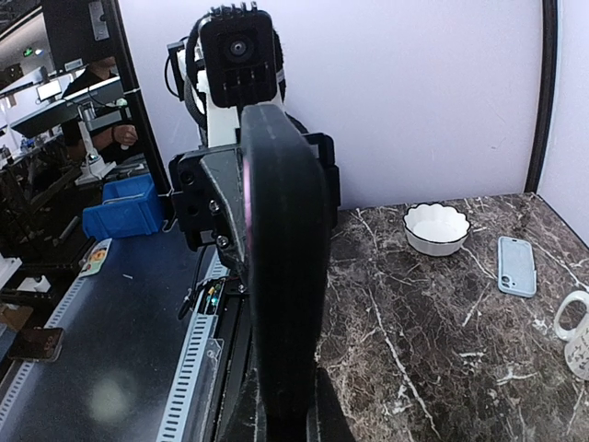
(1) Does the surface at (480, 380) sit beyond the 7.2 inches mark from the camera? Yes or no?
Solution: Yes.
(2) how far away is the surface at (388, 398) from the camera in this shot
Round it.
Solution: ~14 inches.
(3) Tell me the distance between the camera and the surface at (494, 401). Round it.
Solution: ~12 inches.
